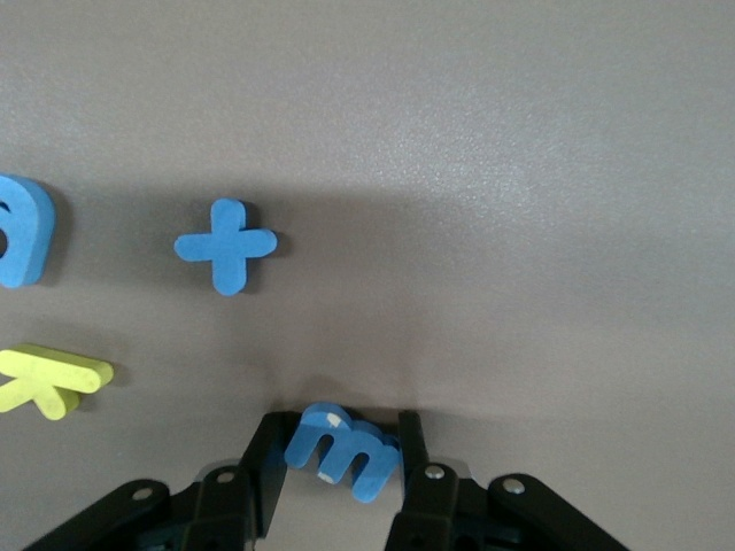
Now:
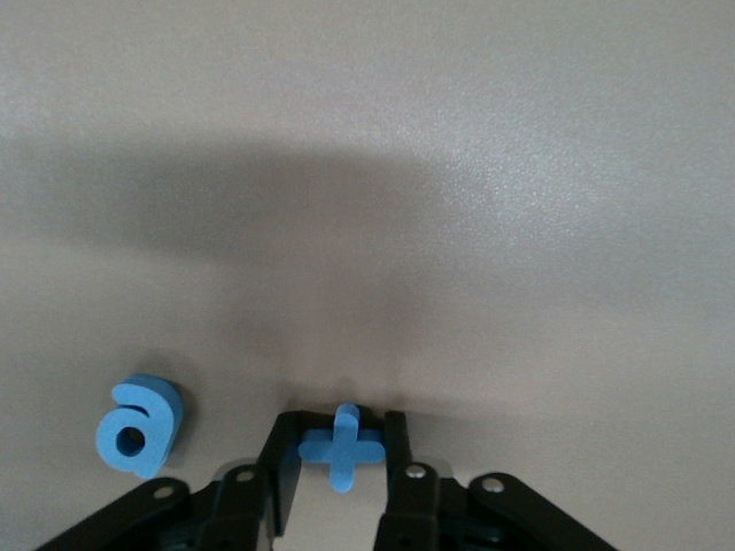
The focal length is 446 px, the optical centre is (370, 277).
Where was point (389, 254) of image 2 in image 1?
[265, 18]
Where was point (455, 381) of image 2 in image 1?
[348, 165]
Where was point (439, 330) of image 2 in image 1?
[325, 105]
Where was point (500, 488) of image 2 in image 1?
on the gripper
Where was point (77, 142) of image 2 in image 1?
out of view
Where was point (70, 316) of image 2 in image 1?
out of view
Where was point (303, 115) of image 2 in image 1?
out of view
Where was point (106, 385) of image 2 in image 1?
out of view
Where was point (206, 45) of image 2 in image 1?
out of view
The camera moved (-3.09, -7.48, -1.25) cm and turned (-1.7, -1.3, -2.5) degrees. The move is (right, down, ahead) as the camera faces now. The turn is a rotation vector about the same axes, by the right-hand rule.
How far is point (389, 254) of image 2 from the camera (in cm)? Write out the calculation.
In image 1: (265, 18)
Lens distortion: small
Corrected for the turn = (265, 18) rotated by (1.7, 1.3, 2.5) degrees = (286, -3)
Shift in y = -3 - 254 = -257 px
Pixels from centre = -3 - 277 = -280 px
Depth = (focal length × move down - pixels from centre × move ahead) / shift = (446 × (-7.48) - (-280) × (-1.25)) / (-257) = (-3336.08 - 350) / (-257) = -3686.08 / (-257) = 14.3 cm
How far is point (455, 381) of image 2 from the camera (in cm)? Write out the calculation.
In image 1: (348, 165)
Lens distortion: small
Corrected for the turn = (348, 165) rotated by (1.7, 1.3, 2.5) degrees = (363, 150)
Shift in y = 150 - 381 = -231 px
Pixels from centre = 150 - 277 = -127 px
Depth = (focal length × move down - pixels from centre × move ahead) / shift = (446 × (-7.48) - (-127) × (-1.25)) / (-231) = (-3336.08 - 158.75) / (-231) = -3494.83 / (-231) = 15.1 cm
